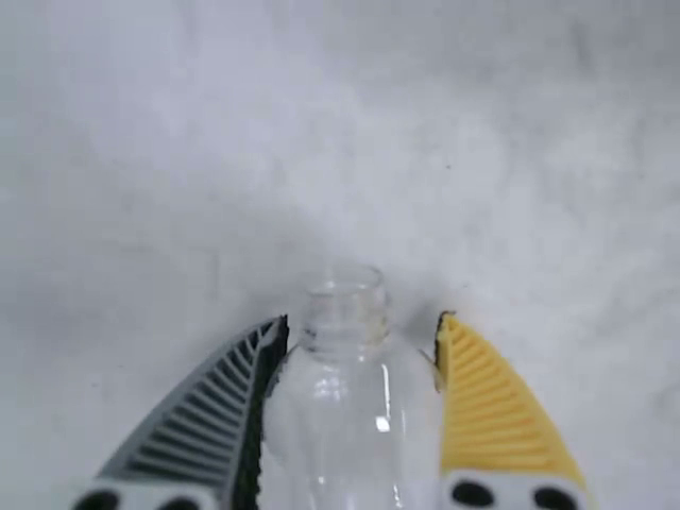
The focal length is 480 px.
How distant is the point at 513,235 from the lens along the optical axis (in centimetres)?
13.3

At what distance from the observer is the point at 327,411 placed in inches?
4.09

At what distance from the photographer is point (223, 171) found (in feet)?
0.431

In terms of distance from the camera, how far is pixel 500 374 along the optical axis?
0.105 m

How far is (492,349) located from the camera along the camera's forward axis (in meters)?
0.112

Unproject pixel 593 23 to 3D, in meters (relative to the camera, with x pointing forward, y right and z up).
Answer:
(0.117, 0.061, 0.057)

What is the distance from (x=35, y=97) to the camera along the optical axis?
4.99 inches

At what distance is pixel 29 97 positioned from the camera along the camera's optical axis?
0.127m

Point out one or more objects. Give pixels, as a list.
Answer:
- clear bottle (345, 307)

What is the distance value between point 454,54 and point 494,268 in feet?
0.190

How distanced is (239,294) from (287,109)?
0.178 ft

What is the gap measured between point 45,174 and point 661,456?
0.198 meters

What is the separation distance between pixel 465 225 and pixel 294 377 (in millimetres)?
63

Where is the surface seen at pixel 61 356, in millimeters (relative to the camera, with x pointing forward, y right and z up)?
(148, -86, -30)

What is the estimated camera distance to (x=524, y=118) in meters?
0.125
